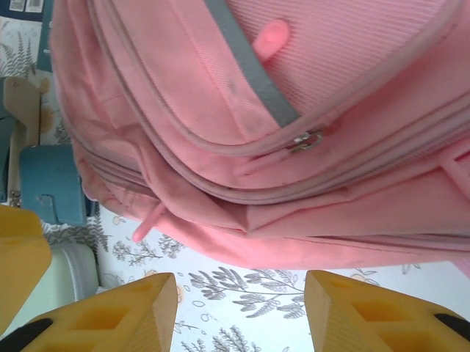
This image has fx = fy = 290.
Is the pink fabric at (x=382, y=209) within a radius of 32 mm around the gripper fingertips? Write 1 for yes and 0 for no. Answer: 0
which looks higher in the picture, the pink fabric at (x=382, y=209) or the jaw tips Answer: the pink fabric at (x=382, y=209)
